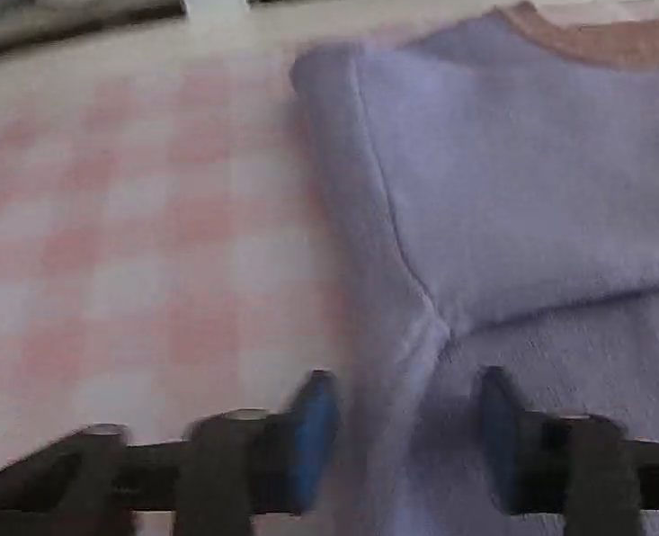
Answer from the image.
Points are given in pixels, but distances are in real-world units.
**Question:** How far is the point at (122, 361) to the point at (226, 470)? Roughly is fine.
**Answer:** 12cm

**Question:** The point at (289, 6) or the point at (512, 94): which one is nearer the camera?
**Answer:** the point at (512, 94)

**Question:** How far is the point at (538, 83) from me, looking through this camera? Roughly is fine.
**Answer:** 26cm

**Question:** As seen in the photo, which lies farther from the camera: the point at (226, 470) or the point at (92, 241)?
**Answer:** the point at (92, 241)

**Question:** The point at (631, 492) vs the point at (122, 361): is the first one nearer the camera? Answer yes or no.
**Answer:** yes

